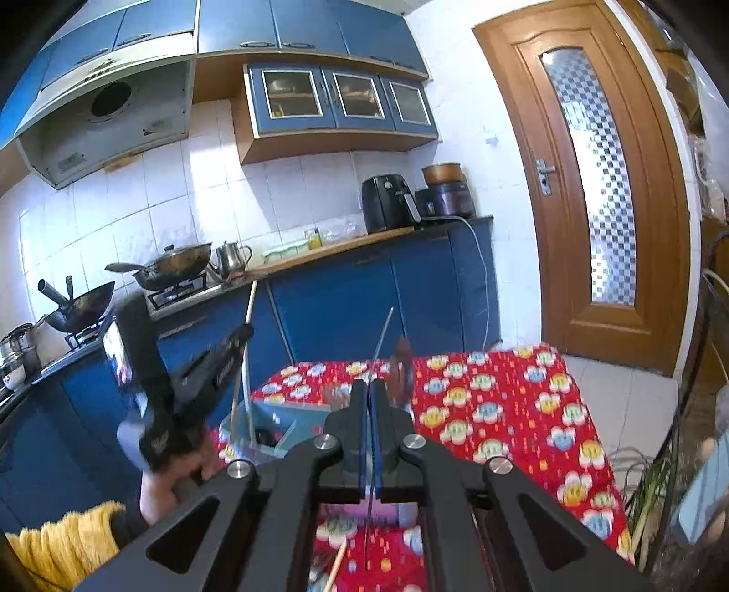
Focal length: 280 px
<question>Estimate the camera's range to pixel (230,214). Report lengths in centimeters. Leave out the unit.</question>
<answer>112.0</answer>
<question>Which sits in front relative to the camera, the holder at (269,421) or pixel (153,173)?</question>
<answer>holder at (269,421)</answer>
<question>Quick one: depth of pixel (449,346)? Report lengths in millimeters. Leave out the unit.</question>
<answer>1316</answer>
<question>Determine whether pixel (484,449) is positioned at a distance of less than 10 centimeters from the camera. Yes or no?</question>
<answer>No</answer>
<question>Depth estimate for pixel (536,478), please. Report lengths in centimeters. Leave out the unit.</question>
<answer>20.8</answer>
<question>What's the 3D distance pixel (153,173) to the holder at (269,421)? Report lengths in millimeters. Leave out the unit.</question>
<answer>1277</answer>
